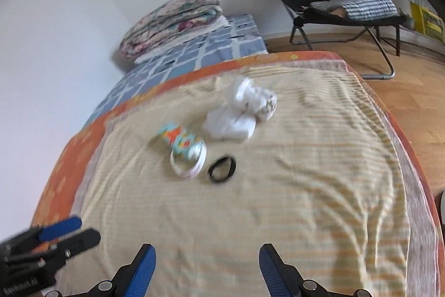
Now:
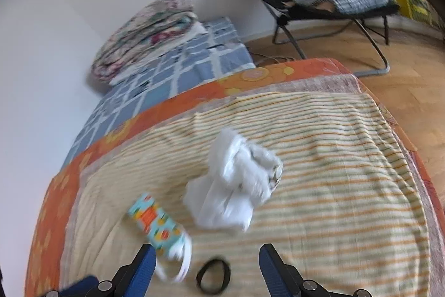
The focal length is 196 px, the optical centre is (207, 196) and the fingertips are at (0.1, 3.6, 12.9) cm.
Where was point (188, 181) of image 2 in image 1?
[208, 112]
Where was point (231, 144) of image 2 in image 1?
[242, 82]
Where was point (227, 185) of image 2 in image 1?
[238, 105]
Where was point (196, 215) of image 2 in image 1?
[212, 130]
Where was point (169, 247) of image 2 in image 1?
[189, 150]
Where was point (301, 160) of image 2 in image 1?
[292, 104]
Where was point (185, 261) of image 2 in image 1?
[200, 159]
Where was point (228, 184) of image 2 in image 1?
[238, 104]
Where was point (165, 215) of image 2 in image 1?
[188, 131]
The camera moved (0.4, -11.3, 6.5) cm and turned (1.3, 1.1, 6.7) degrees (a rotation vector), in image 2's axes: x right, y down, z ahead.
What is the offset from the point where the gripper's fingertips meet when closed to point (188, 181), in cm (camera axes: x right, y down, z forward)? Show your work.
Same point in image 1: (208, 112)
Lens distortion: too large to triangulate
Estimated depth ~ 24.3 cm
Right of the camera = (x - centre x) * depth / focal length = (188 - 207) * 24.3 / 196 = -2.4 cm
Down from the camera = (y - centre y) * depth / focal length = (181 - 196) * 24.3 / 196 = -1.9 cm
Offset = (right, down, depth) - fingertips = (-2.4, -1.9, 24.3) - (0.1, 3.6, 12.9) = (-2.5, -5.5, 11.4) cm
Between the fingers? no
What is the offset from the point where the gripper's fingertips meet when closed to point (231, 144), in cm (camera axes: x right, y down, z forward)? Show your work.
Same point in image 1: (242, 82)
Lens distortion: too large to triangulate
Estimated depth ~ 18.3 cm
Right of the camera ~ 2.3 cm
Down from the camera ~ -5.0 cm
Offset = (right, down, depth) - fingertips = (2.3, -5.0, 18.3) - (0.1, 3.6, 12.9) = (2.2, -8.6, 5.4) cm
Between the fingers? no
